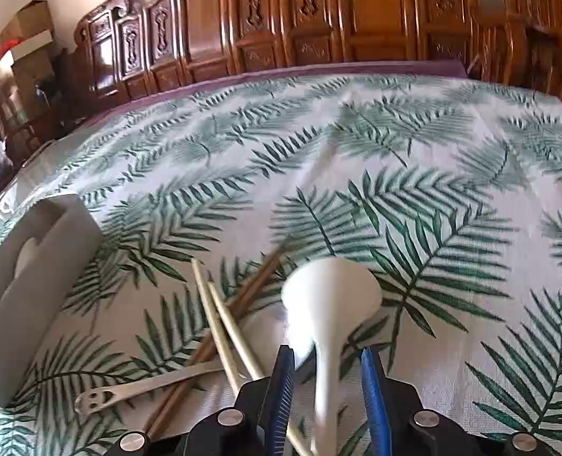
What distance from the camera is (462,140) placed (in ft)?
0.959

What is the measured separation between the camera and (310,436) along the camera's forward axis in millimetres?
125

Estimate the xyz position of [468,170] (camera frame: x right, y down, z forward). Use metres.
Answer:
(0.163, -0.057, 0.250)

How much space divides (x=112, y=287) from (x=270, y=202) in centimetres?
14.8

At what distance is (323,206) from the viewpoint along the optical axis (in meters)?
0.248

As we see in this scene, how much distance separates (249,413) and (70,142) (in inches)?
36.84

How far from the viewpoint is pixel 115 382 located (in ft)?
0.558

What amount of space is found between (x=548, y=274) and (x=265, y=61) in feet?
4.110

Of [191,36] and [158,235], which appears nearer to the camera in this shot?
[158,235]

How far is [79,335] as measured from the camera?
20.8 centimetres

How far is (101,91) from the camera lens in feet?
5.102

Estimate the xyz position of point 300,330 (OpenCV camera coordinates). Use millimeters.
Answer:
(9, 51, 155)

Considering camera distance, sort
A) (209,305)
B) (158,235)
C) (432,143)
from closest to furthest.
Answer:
(209,305) < (158,235) < (432,143)

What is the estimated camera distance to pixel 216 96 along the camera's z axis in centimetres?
57.5

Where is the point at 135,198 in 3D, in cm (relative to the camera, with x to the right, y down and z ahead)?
(-16.5, -3.7, 34.0)

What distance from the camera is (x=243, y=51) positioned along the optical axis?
1.185m

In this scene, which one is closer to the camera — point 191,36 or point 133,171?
point 133,171

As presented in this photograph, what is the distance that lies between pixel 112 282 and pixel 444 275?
24.9 centimetres

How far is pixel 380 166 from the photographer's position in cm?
27.7

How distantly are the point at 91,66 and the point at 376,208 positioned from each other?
199.1cm

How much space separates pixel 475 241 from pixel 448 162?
0.105m

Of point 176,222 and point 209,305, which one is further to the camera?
point 176,222

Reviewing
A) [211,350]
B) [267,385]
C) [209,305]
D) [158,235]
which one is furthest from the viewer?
[158,235]
